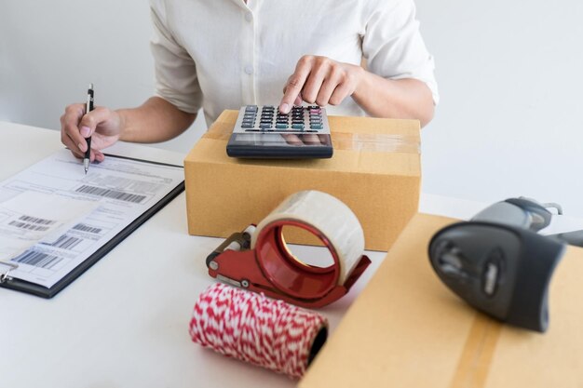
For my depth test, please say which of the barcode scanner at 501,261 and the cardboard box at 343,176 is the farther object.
The cardboard box

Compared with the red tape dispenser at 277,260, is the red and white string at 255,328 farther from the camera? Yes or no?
No

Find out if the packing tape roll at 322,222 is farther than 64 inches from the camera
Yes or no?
No

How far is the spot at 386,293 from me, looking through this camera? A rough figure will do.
Around 81 centimetres

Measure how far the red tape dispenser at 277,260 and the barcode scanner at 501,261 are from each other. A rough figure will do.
Around 30 centimetres

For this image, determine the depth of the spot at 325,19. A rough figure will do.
Around 137 centimetres

